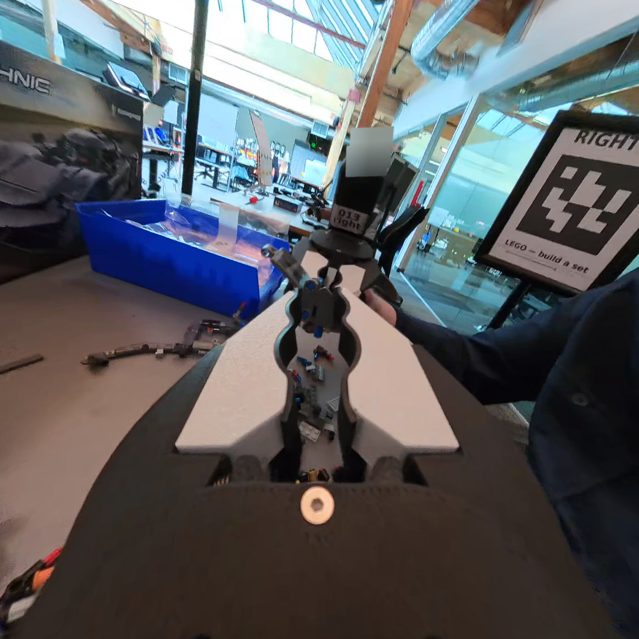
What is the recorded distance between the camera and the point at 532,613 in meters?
0.038

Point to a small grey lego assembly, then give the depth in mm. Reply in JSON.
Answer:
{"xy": [318, 308], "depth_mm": 140}

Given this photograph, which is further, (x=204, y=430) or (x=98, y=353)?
(x=98, y=353)

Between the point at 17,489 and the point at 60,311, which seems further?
the point at 60,311

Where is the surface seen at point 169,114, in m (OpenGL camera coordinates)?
(-2.523, 3.447, -4.512)

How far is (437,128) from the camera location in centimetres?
427.6

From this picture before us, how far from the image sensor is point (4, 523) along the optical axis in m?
0.167

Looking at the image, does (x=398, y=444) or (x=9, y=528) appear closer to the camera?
(x=398, y=444)

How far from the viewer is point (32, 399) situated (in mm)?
235

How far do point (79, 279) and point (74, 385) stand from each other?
23.3 centimetres

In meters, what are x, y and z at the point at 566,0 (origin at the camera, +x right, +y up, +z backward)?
(2.153, 2.772, -2.332)

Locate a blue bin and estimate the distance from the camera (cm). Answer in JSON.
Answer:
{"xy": [166, 259], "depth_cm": 40.6}

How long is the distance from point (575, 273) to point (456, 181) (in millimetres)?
4121

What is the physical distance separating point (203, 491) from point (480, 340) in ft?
1.534

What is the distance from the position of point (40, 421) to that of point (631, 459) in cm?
53.7

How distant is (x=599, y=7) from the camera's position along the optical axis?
201.6 centimetres

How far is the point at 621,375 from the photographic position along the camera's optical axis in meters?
0.279

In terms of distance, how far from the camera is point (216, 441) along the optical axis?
2.52 inches

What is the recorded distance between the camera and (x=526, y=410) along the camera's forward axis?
1989 millimetres

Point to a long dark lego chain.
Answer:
(145, 349)
